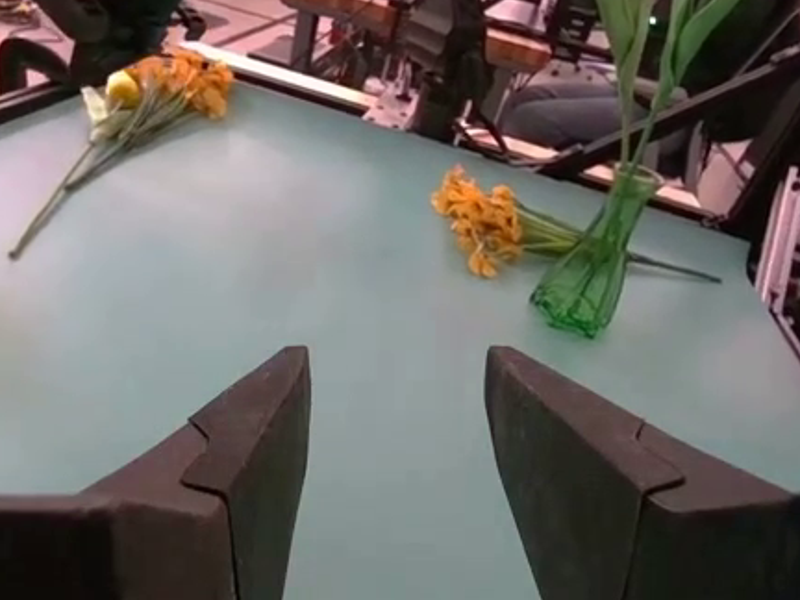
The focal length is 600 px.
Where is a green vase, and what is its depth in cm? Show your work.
Pixel: (578, 289)
Endpoints: (560, 326), (655, 174)
Size in pixels = √((655 - 560)² + (326 - 174)²) = 179 px
Actual size ≈ 13.1 cm
Depth = focal length · actual size / size in pixels = 600 · 13.1 / 179 = 43.9 cm
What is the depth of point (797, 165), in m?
0.614
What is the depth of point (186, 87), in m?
0.655
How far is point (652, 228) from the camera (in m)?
0.660
